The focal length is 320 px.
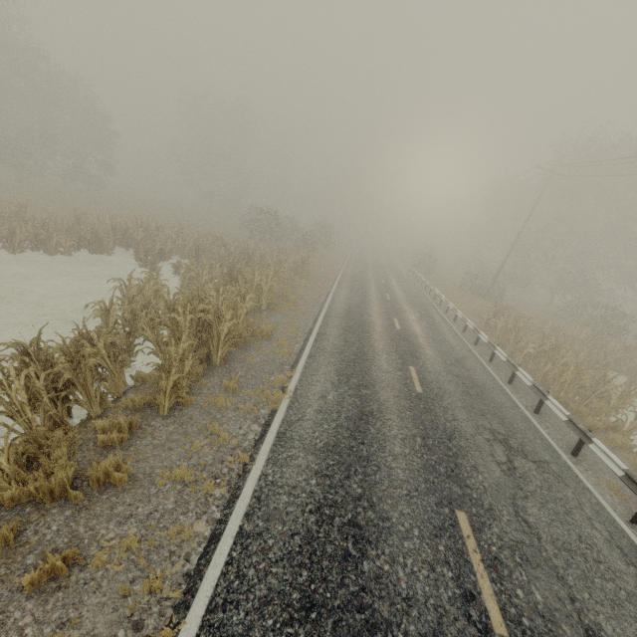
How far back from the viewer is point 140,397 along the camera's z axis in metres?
6.66

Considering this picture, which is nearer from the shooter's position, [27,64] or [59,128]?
[27,64]

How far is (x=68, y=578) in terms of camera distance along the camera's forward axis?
3.71 m

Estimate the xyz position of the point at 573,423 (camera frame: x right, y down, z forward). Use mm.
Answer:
(6901, 2838, 8609)

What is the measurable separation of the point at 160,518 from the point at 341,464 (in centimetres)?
310

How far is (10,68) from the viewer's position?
1052 inches

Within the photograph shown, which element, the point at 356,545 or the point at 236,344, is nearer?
the point at 356,545

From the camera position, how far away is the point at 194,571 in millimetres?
4023

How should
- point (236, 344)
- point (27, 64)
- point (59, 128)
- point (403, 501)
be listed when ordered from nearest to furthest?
point (403, 501)
point (236, 344)
point (27, 64)
point (59, 128)

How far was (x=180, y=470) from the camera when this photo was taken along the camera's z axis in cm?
522

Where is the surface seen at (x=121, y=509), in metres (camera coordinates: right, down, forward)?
(-2.84, 2.75, 4.60)

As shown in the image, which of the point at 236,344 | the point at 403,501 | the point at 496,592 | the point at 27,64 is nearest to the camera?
the point at 496,592

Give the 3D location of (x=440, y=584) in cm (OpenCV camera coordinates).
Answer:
(166, 362, 433)

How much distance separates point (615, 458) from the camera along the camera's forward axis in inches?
282

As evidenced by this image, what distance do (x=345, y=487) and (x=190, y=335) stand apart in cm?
550

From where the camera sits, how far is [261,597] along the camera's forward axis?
379 cm

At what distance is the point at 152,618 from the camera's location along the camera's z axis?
11.6 ft

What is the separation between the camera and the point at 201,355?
858 centimetres

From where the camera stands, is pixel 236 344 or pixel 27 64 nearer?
pixel 236 344

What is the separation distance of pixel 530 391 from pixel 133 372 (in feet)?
44.8
